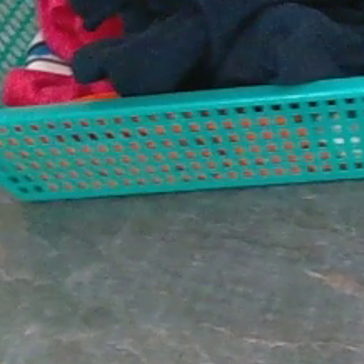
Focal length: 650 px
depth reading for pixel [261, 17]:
34.2 cm.
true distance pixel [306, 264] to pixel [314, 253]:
1.0 cm.
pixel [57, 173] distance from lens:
45.5 cm.
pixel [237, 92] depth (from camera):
35.5 cm.
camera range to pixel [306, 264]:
39.4 cm.
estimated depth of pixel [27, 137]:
41.8 cm.
